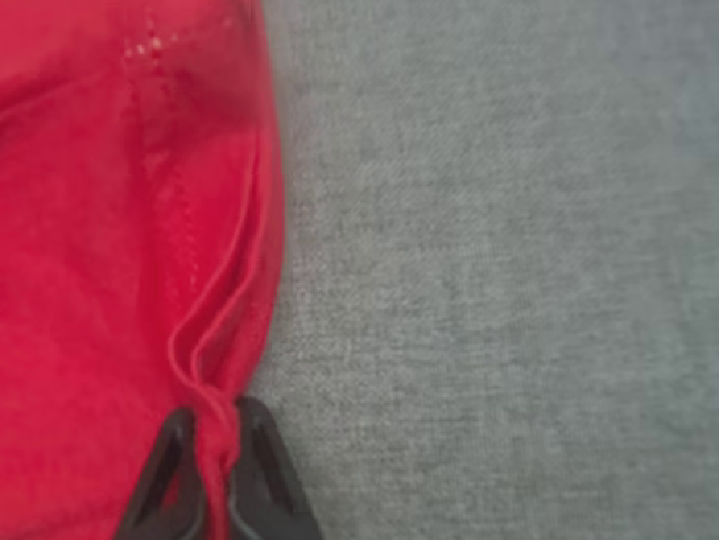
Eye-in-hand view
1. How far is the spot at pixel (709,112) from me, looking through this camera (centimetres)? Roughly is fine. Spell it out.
Eleven centimetres
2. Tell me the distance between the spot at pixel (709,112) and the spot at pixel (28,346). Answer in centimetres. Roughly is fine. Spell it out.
Eleven centimetres
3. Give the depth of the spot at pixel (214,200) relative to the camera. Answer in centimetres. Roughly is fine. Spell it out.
Ten centimetres
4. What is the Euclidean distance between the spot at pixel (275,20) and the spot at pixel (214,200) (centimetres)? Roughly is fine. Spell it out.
Four centimetres
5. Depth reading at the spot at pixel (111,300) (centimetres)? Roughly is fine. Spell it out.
Ten centimetres
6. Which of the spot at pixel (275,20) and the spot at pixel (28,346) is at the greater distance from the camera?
The spot at pixel (275,20)
